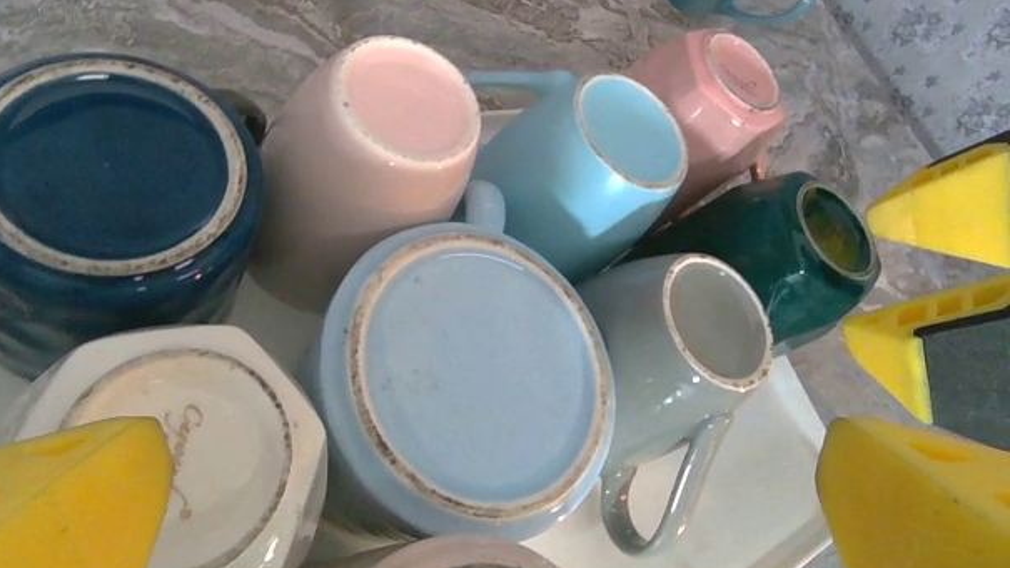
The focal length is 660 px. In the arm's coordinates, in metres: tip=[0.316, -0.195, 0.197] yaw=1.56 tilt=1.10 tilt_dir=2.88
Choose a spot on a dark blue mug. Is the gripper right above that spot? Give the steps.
Dark blue mug: pixel (92, 182)
Going straight down, the gripper lands at: (267, 566)
Offset right in the picture ≈ -0.078 m
Offset up in the picture ≈ 0.081 m
Picture right, in the arm's axes = (cos(yaw), sin(yaw)) = (cos(1.56), sin(1.56)) = (0.011, 1.000)
Picture up, in the arm's axes = (-sin(yaw), cos(yaw)) = (-1.000, 0.011)
Move = offset right * picture right + offset up * picture up = -0.078 * (0.011, 1.000) + 0.081 * (-1.000, 0.011) = (-0.082, -0.077) m
New position = tip + move = (0.316, -0.195) + (-0.082, -0.077) = (0.234, -0.272) m
Distance to move = sqrt((-0.082)^2 + (-0.077)^2) = 0.112 m
Lined up (within 0.02 m)? 0.112 >= 0.02, so no
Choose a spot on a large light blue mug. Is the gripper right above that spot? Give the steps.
Large light blue mug: pixel (468, 385)
Going straight down, the gripper lands at: (267, 566)
Offset right in the picture ≈ 0.038 m
Offset up in the picture ≈ 0.044 m
Picture right, in the arm's axes = (cos(yaw), sin(yaw)) = (cos(1.56), sin(1.56)) = (0.011, 1.000)
Picture up, in the arm's axes = (-sin(yaw), cos(yaw)) = (-1.000, 0.011)
Move = offset right * picture right + offset up * picture up = 0.038 * (0.011, 1.000) + 0.044 * (-1.000, 0.011) = (-0.044, 0.038) m
New position = tip + move = (0.316, -0.195) + (-0.044, 0.038) = (0.272, -0.157) m
Distance to move = sqrt((-0.044)^2 + 0.038^2) = 0.058 m
Lined up (within 0.02 m)? 0.058 >= 0.02, so no
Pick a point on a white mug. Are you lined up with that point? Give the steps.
White mug: pixel (192, 451)
Going straight down, the gripper lands at: (267, 566)
Offset right in the picture ≈ -0.037 m
Offset up in the picture ≈ 0.011 m
Picture right, in the arm's axes = (cos(yaw), sin(yaw)) = (cos(1.56), sin(1.56)) = (0.011, 1.000)
Picture up, in the arm's axes = (-sin(yaw), cos(yaw)) = (-1.000, 0.011)
Move = offset right * picture right + offset up * picture up = -0.037 * (0.011, 1.000) + 0.011 * (-1.000, 0.011) = (-0.011, -0.037) m
New position = tip + move = (0.316, -0.195) + (-0.011, -0.037) = (0.305, -0.232) m
Distance to move = sqrt((-0.011)^2 + (-0.037)^2) = 0.039 m
Lined up (within 0.02 m)? 0.039 >= 0.02, so no
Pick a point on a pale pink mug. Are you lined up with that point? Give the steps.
Pale pink mug: pixel (386, 136)
Going straight down, the gripper lands at: (267, 566)
Offset right in the picture ≈ -0.002 m
Offset up in the picture ≈ 0.111 m
Picture right, in the arm's axes = (cos(yaw), sin(yaw)) = (cos(1.56), sin(1.56)) = (0.011, 1.000)
Picture up, in the arm's axes = (-sin(yaw), cos(yaw)) = (-1.000, 0.011)
Move = offset right * picture right + offset up * picture up = -0.002 * (0.011, 1.000) + 0.111 * (-1.000, 0.011) = (-0.111, -0.001) m
New position = tip + move = (0.316, -0.195) + (-0.111, -0.001) = (0.205, -0.196) m
Distance to move = sqrt((-0.111)^2 + (-0.001)^2) = 0.111 m
Lined up (within 0.02 m)? 0.111 >= 0.02, so no
